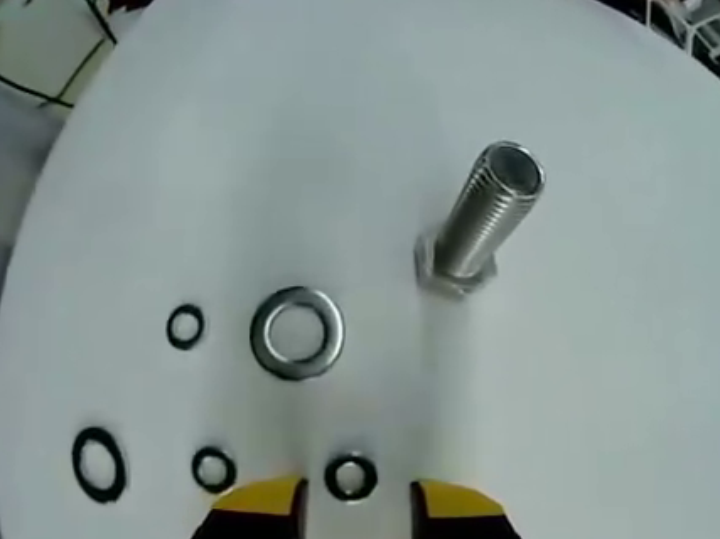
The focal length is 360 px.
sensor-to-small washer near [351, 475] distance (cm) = 11
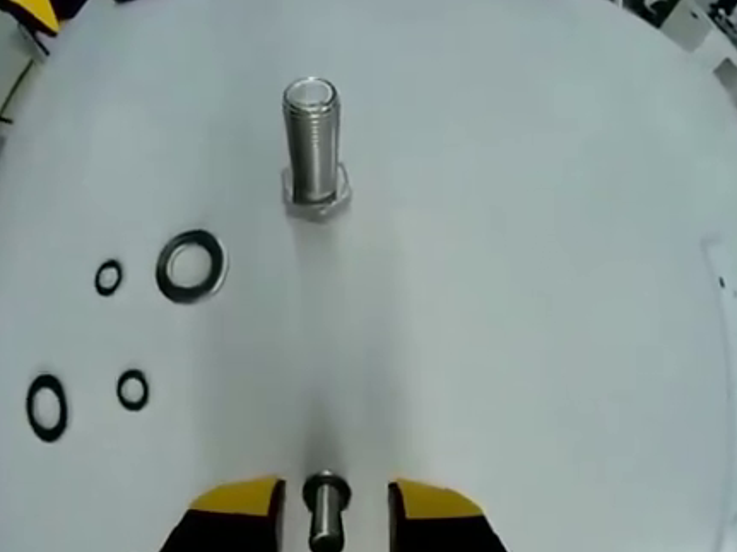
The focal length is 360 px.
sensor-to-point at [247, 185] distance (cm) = 17
